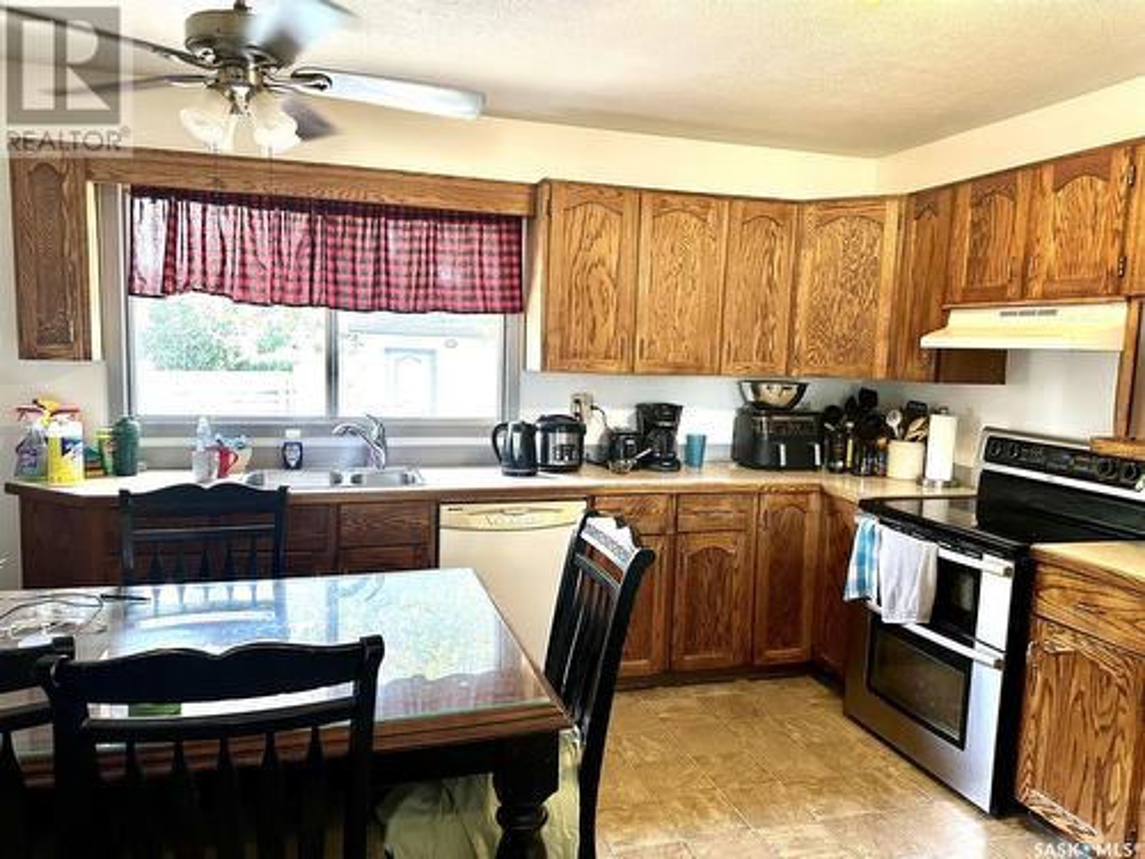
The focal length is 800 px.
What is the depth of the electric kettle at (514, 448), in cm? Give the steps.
Opposite edges: (514, 421), (514, 476)
Real span ≈ 23.3 cm
Span in the image = 476 - 421 = 55 px
Depth = focal length * real span / span in the image = 800 * 23.3 / 55 = 338.9 cm
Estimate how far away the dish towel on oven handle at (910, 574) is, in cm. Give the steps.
Opposite edges: (906, 534), (904, 624)
Real span ≈ 31.0 cm
Span in the image = sqrt((906 - 904)^2 + (624 - 534)^2) = 90 px
Depth = focal length * real span / span in the image = 800 * 31.0 / 90 = 275.6 cm
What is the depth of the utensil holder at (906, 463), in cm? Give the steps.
Opposite edges: (905, 440), (906, 481)
Real span ≈ 18.2 cm
Span in the image = sqrt((906 - 905)^2 + (481 - 440)^2) = 41 px
Depth = focal length * real span / span in the image = 800 * 18.2 / 41 = 355.1 cm
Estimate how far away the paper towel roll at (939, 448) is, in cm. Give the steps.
Opposite edges: (944, 412), (938, 484)
Real span ≈ 31.1 cm
Span in the image = sqrt((944 - 938)^2 + (484 - 412)^2) = 72 px
Depth = focal length * real span / span in the image = 800 * 31.1 / 72 = 345.6 cm
